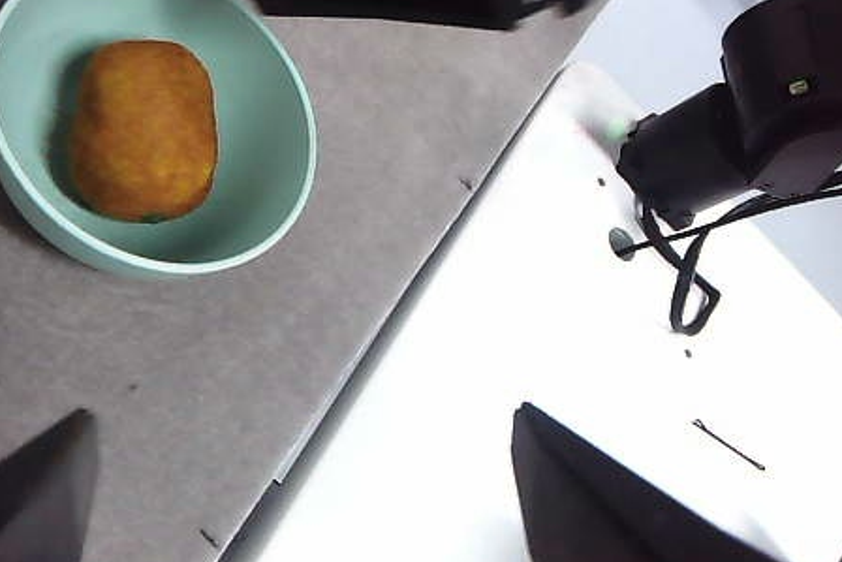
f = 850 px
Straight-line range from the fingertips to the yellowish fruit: 20.0 cm.
